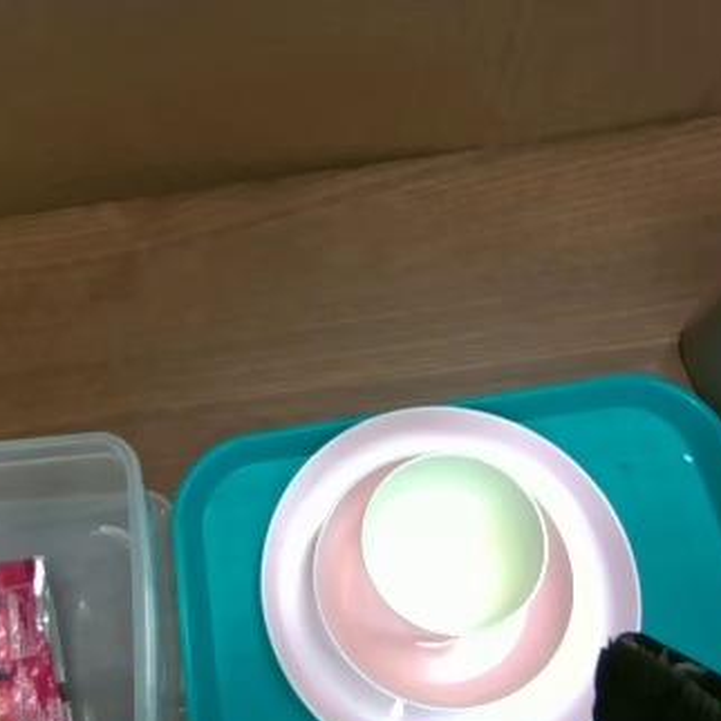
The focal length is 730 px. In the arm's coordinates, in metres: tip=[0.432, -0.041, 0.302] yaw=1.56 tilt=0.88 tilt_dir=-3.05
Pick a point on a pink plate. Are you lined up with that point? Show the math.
Pink plate: pixel (305, 605)
Where the gripper would land if lowered straight down: (315, 709)
Gap right in the picture ≈ -0.005 m
Gap up in the picture ≈ 0.049 m
Picture right, in the arm's axes = (cos(yaw), sin(yaw)) = (cos(1.56), sin(1.56)) = (0.011, 1.000)
Picture up, in the arm's axes = (-sin(yaw), cos(yaw)) = (-1.000, 0.011)
Move = gap right × picture right + gap up × picture up = -0.005 × (0.011, 1.000) + 0.049 × (-1.000, 0.011) = (-0.049, -0.004) m
Target = tip + move = (0.432, -0.041) + (-0.049, -0.004) = (0.383, -0.045) m
Length of the move = √((-0.049)² + (-0.004)²) = 0.049 m
Lined up (within 0.02 m)? 0.049 ≥ 0.02, so no
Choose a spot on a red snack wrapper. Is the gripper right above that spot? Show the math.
Red snack wrapper: pixel (19, 686)
Where the gripper would land if lowered straight down: (315, 709)
Gap right in the picture ≈ -0.149 m
Gap up in the picture ≈ 0.009 m
Picture right, in the arm's axes = (cos(yaw), sin(yaw)) = (cos(1.56), sin(1.56)) = (0.011, 1.000)
Picture up, in the arm's axes = (-sin(yaw), cos(yaw)) = (-1.000, 0.011)
Move = gap right × picture right + gap up × picture up = -0.149 × (0.011, 1.000) + 0.009 × (-1.000, 0.011) = (-0.011, -0.149) m
Target = tip + move = (0.432, -0.041) + (-0.011, -0.149) = (0.421, -0.190) m
Length of the move = √((-0.011)² + (-0.149)²) = 0.149 m
Lined up (within 0.02 m)? 0.149 ≥ 0.02, so no
